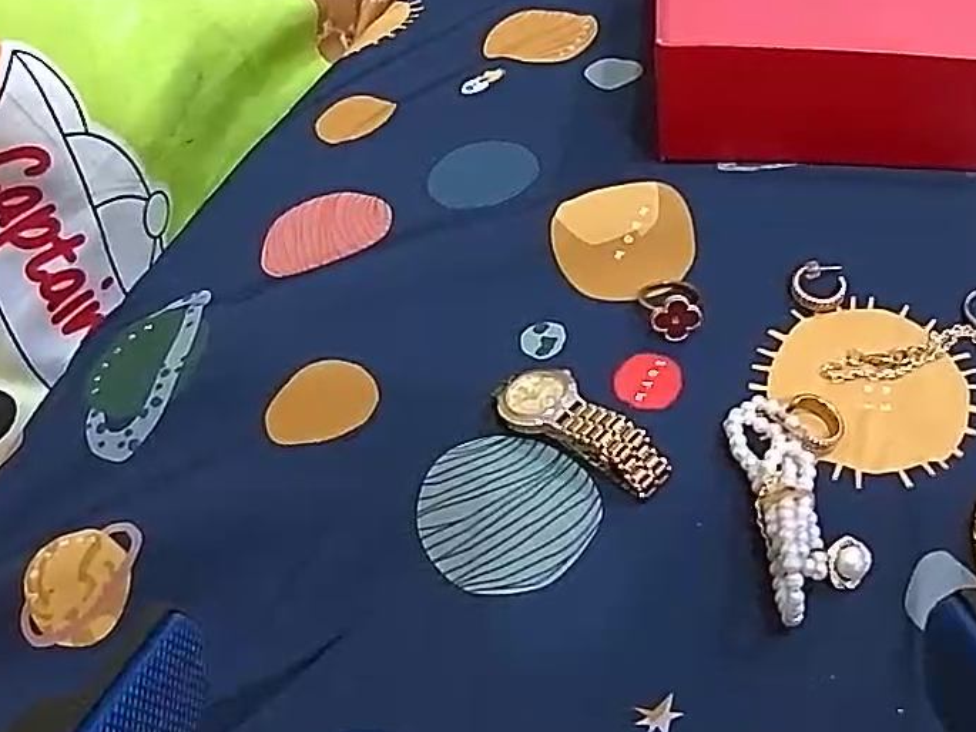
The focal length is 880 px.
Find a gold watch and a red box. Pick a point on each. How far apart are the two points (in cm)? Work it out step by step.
Gold watch: pixel (536, 402), depth ~ 24.0 cm
Red box: pixel (844, 10), depth ~ 38.1 cm
Offset in the image plane ~ 22.6 cm
Depth offset = 38.1 - 24.0 = 14.1 cm
Total distance = sqrt(offset in the image plane**2 + depth offset**2) = sqrt(22.6**2 + 14.1**2) = 26.6 cm
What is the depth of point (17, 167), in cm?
25.2
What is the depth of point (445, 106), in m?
0.355
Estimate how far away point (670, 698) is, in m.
0.187
